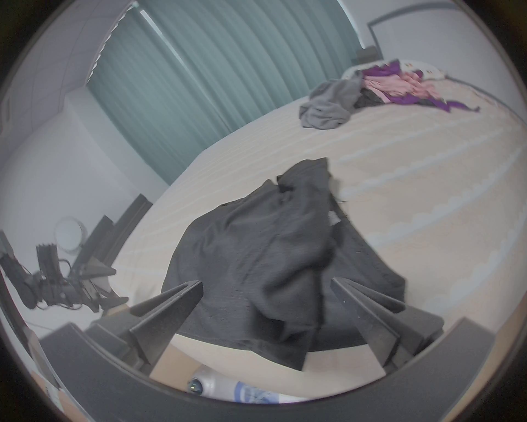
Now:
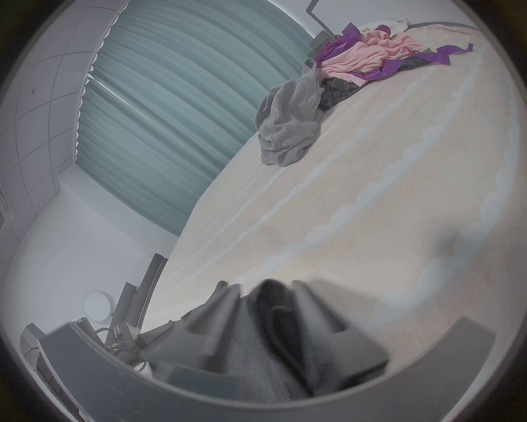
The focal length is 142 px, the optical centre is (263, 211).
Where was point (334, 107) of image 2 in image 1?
[363, 108]
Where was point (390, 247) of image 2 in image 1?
[382, 160]
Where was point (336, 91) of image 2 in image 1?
[367, 99]
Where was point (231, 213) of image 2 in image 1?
[266, 151]
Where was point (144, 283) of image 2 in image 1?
[121, 221]
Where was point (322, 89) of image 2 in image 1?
[360, 94]
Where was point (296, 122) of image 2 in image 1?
[339, 105]
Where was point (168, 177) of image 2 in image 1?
[179, 122]
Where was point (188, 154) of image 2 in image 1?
[207, 106]
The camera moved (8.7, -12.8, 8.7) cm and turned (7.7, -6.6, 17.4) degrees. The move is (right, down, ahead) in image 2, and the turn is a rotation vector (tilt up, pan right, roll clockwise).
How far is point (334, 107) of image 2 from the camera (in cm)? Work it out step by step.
In image 1: (363, 108)
Lens distortion: too large to triangulate
Depth ≈ 23.4 cm
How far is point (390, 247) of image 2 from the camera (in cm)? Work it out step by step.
In image 1: (382, 160)
Lens distortion: too large to triangulate
Depth ≈ 6.9 cm
